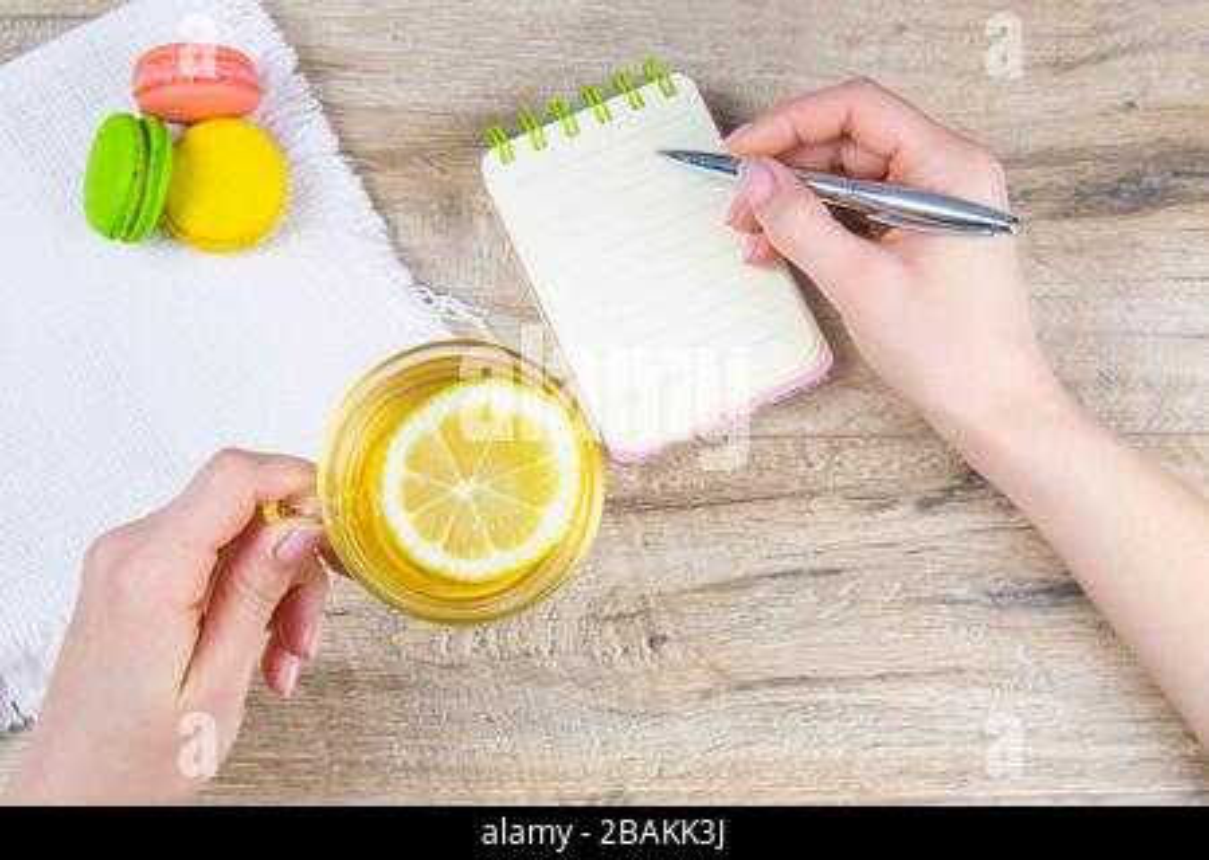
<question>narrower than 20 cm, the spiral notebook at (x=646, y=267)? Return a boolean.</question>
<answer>true</answer>
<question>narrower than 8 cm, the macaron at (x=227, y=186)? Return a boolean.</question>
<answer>true</answer>
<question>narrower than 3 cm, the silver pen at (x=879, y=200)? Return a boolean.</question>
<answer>true</answer>
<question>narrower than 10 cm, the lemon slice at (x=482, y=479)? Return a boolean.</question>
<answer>true</answer>
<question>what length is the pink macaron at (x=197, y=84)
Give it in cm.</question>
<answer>4.3</answer>
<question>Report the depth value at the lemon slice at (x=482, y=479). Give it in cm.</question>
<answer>65.1</answer>
